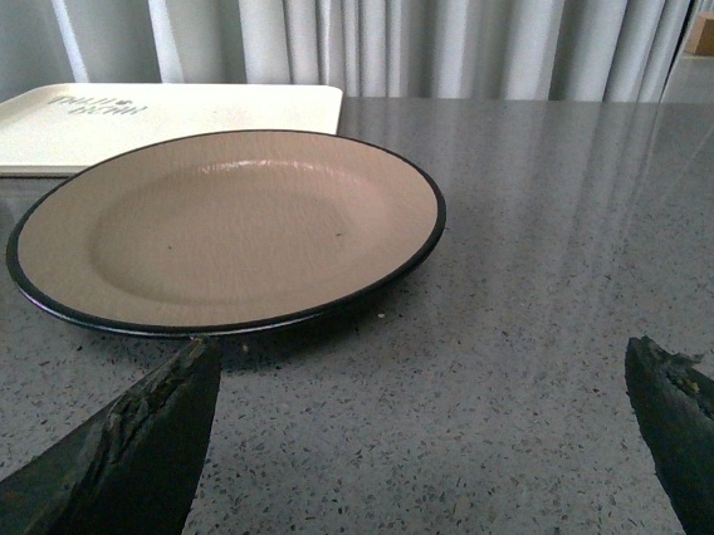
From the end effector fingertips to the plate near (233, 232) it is 22.8 centimeters.
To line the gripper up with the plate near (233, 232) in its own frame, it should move 9.3 centimeters left and 8.0 centimeters down.
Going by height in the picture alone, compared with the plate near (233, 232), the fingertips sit lower.
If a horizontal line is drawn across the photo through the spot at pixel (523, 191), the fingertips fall below it.
